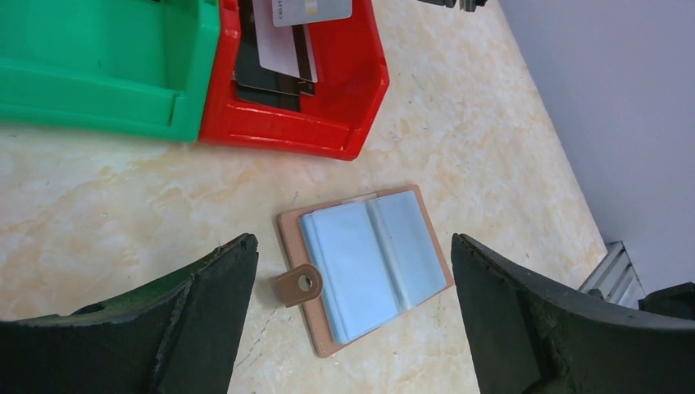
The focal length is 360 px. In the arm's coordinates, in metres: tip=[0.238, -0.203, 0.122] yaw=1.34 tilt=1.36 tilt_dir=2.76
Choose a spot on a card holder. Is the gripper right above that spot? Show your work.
Card holder: pixel (361, 241)
Going straight down, the gripper lands at: (257, 286)
Gap right in the picture ~ 0.076 m
Gap up in the picture ~ 0.041 m
Picture right, in the arm's axes = (cos(yaw), sin(yaw)) = (cos(1.34), sin(1.34)) = (0.229, 0.973)
Picture up, in the arm's axes = (-sin(yaw), cos(yaw)) = (-0.973, 0.229)
Move = gap right * picture right + gap up * picture up = 0.076 * (0.229, 0.973) + 0.041 * (-0.973, 0.229) = (-0.022, 0.083) m
Goal = tip + move = (0.238, -0.203) + (-0.022, 0.083) = (0.216, -0.120) m
Distance to move = sqrt((-0.022)**2 + 0.083**2) = 0.086 m
Lined up (within 0.02 m)? 0.086 >= 0.02, so no
